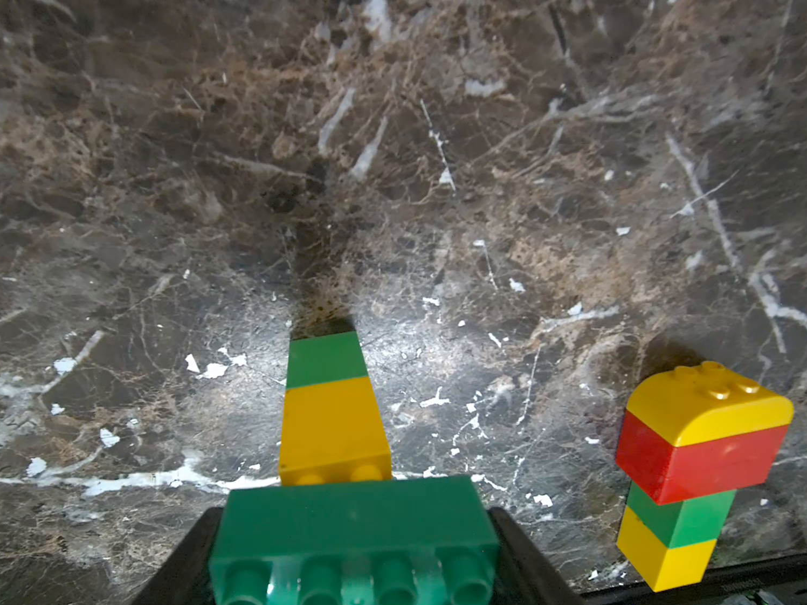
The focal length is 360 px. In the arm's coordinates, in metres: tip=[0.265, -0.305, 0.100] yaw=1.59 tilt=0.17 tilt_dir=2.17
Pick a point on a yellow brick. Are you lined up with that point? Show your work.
Yellow brick: at (332, 432)
Spot straight below the gripper: (351, 528)
Gap right in the image ≈ -0.003 m
Gap up in the image ≈ 0.012 m
Image right, in the arm's axes = (cos(yaw), sin(yaw)) = (cos(1.59), sin(1.59)) = (-0.019, 1.000)
Image up, in the arm's axes = (-sin(yaw), cos(yaw)) = (-1.000, -0.019)
Move = gap right · image right + gap up · image up = -0.003 · (-0.019, 1.000) + 0.012 · (-1.000, -0.019) = (-0.012, -0.003) m
Goal = tip + move = (0.265, -0.305) + (-0.012, -0.003) = (0.253, -0.308) m
Distance to move = √((-0.012)² + (-0.003)²) = 0.012 m
Lined up (within 0.02 m)? 0.012 < 0.02, so yes
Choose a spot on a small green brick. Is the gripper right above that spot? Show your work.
Small green brick: at (688, 522)
Spot straight below the gripper: (351, 528)
Gap right in the image ≈ 0.201 m
Gap up in the image ≈ -0.092 m
Image right, in the arm's axes = (cos(yaw), sin(yaw)) = (cos(1.59), sin(1.59)) = (-0.019, 1.000)
Image up, in the arm's axes = (-sin(yaw), cos(yaw)) = (-1.000, -0.019)
Move = gap right · image right + gap up · image up = 0.201 · (-0.019, 1.000) + (-0.092) · (-1.000, -0.019) = (0.088, 0.203) m
Goal = tip + move = (0.265, -0.305) + (0.088, 0.203) = (0.353, -0.102) m
Distance to move = √(0.088² + 0.203²) = 0.221 m
Lined up (within 0.02 m)? 0.221 ≥ 0.02, so no
